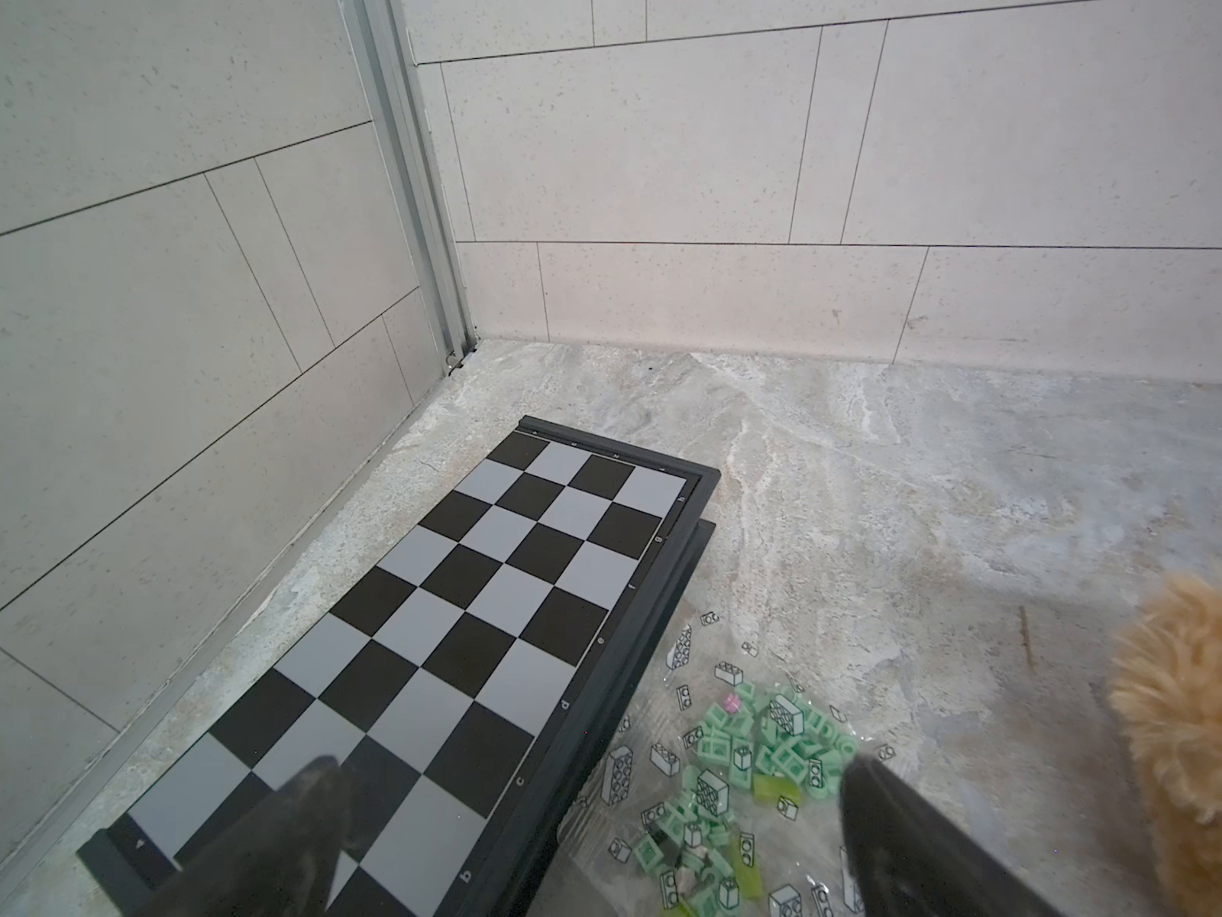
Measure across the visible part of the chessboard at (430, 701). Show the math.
True size ~ 12.6 cm
Opposite edges: (335, 603), (555, 830)
Size in pixels = sqrt((555 - 335)**2 + (830 - 603)**2) = 316 px
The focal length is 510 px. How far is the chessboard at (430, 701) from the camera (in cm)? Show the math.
Distance = focal length * true size / size in pixels = 510 * 12.6 / 316 = 20.3 cm
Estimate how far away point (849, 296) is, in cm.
40.9
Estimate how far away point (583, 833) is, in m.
0.184
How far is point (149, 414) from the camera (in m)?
0.283
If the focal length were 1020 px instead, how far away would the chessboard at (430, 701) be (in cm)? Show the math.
Distance = focal length * true size / size in pixels = 1020 * 12.6 / 316 = 40.7 cm
